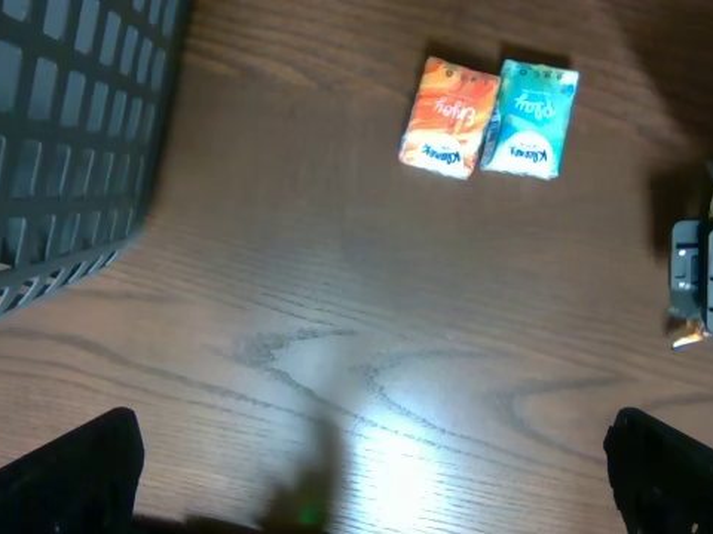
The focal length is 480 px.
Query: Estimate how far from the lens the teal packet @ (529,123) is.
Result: 13 in.
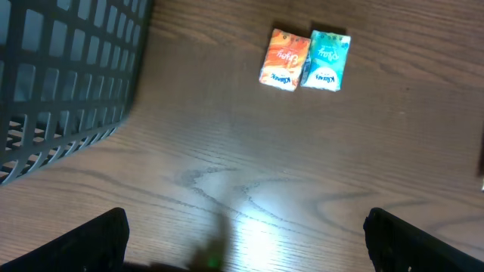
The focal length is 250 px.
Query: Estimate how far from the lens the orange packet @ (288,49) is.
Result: 13 in.
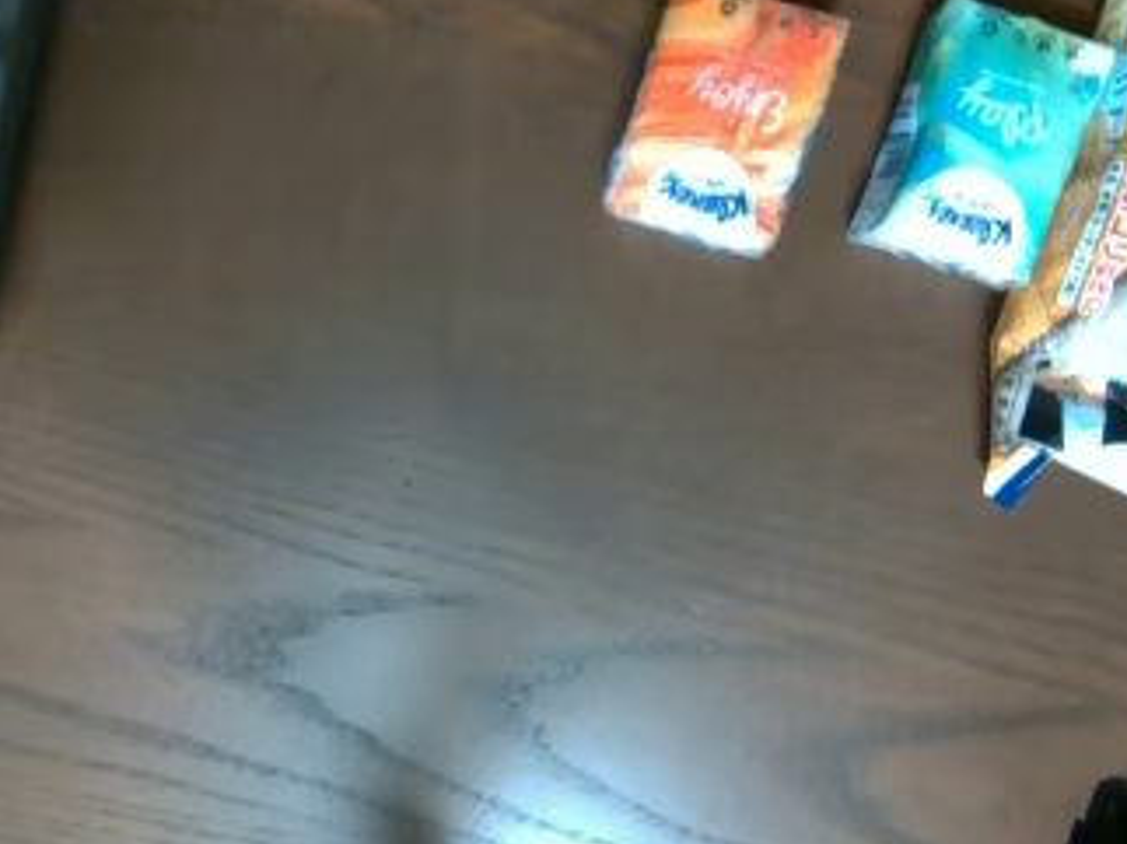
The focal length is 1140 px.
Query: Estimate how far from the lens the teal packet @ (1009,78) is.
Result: 13 in.
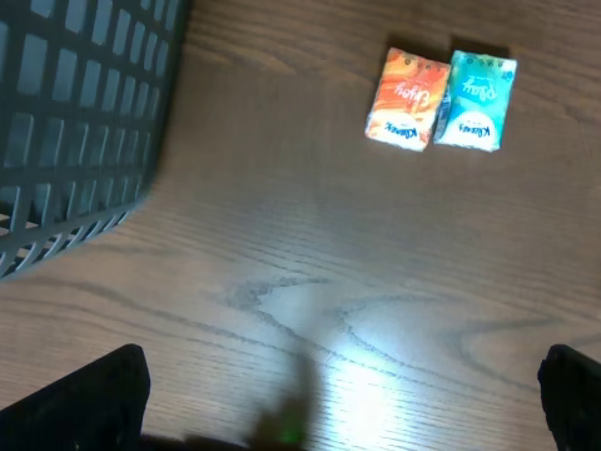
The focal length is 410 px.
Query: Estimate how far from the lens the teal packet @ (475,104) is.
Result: 13 in.
